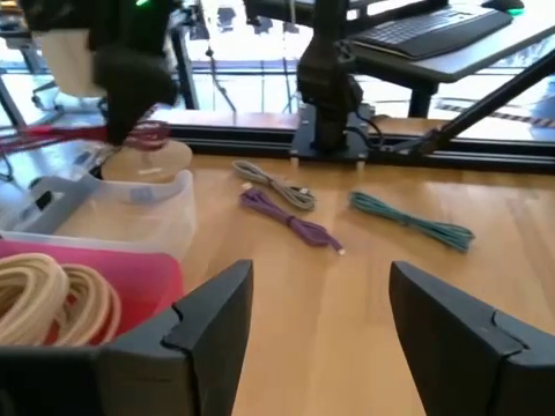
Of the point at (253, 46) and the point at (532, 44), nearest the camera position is the point at (532, 44).
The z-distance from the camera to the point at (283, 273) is 44.0 cm.
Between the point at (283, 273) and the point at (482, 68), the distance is 65.5 cm.
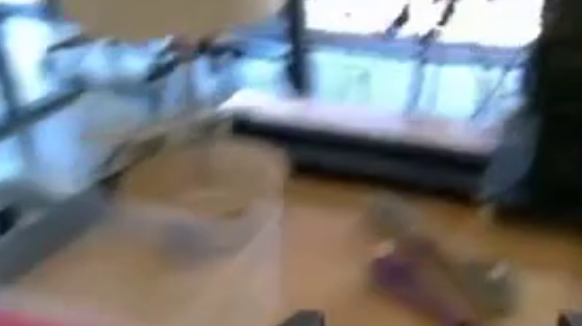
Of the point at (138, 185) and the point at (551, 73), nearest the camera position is the point at (551, 73).
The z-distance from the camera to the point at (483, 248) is 51.9 cm.
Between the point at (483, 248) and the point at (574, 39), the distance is 16.9 cm.
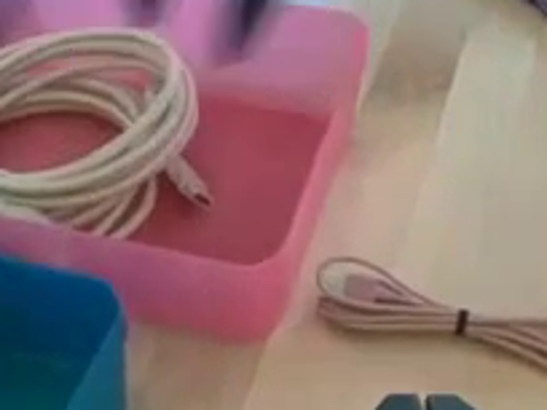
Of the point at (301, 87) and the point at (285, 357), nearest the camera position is the point at (285, 357).
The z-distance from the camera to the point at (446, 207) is 47.2 cm.
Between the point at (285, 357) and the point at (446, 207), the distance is 13.0 cm.
